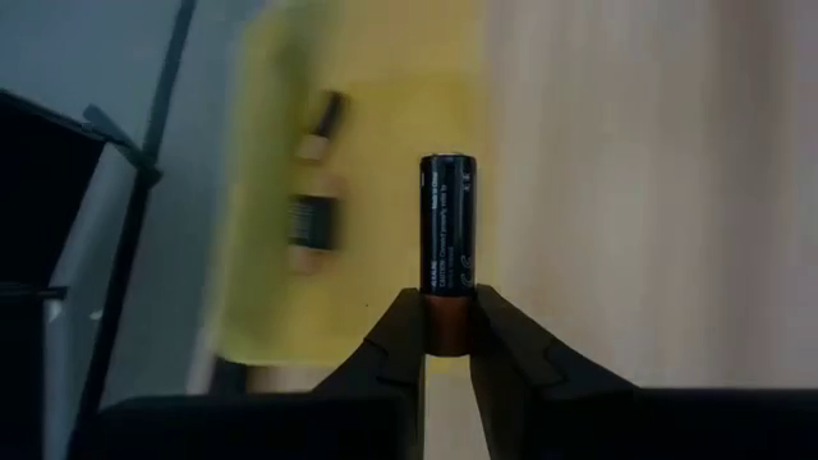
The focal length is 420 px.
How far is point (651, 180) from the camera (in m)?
0.217
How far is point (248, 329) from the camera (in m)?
0.206
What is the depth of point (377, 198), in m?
0.250
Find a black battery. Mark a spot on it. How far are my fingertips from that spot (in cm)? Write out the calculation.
Where the fingertips would meet: pixel (450, 306), depth: about 11.0 cm
Black battery: pixel (447, 168), depth: about 9.6 cm
Forward = object depth - fingertip depth = 9.6 - 11.0 = -1.4 cm
Right of the fingertips: about -0.2 cm
Down from the fingertips: about -3.4 cm
Distance = sqrt(forward^2 + right^2 + down^2) = sqrt((-1.4)^2 + (-0.2)^2 + (-3.4)^2) = 3.7 cm
